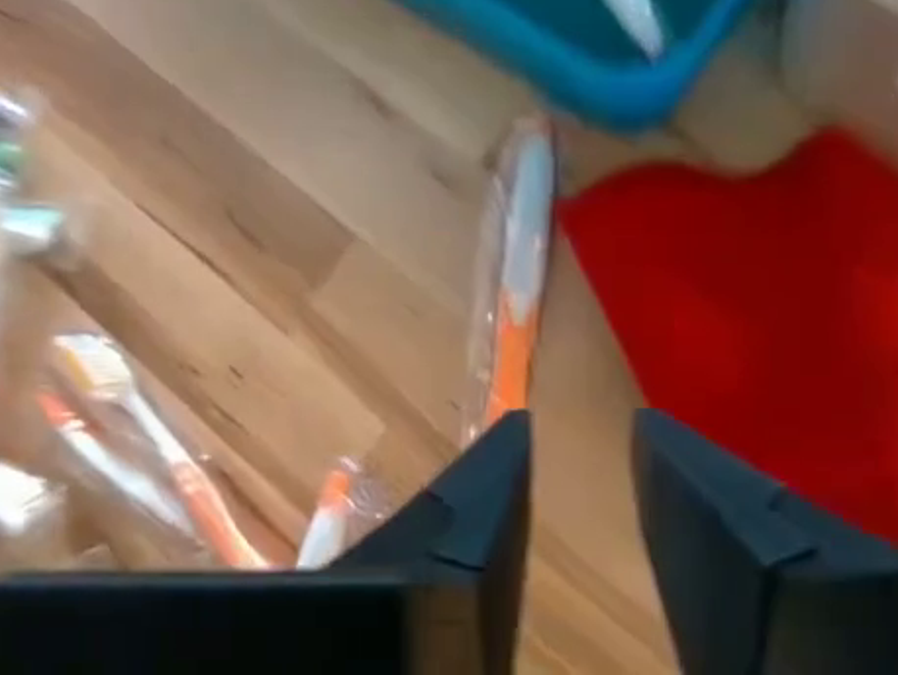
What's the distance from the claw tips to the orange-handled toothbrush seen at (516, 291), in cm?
9.7
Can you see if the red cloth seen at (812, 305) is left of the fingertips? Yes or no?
No.
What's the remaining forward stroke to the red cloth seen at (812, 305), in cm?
6.6
